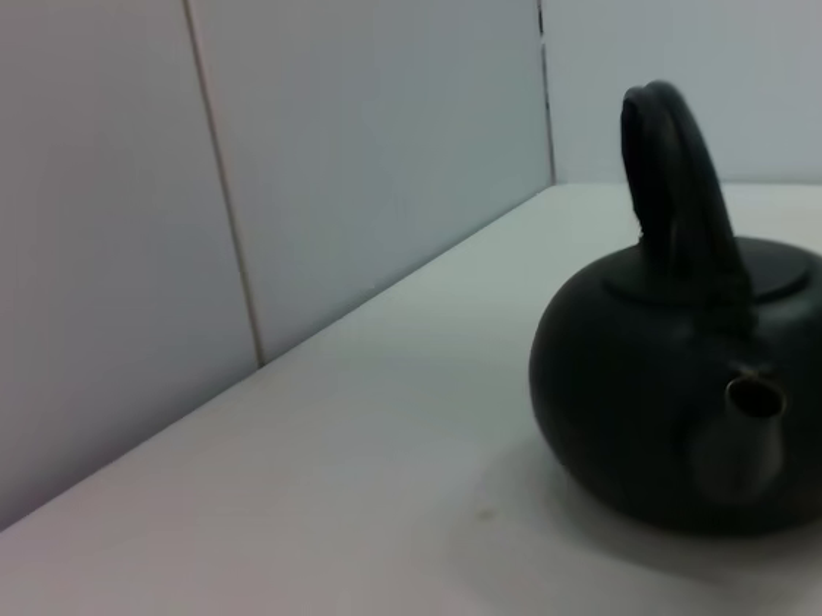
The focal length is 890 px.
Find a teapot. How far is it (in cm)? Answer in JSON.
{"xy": [819, 398], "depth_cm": 28.0}
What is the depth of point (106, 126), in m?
0.408
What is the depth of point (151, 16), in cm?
42.4
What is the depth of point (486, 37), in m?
0.693
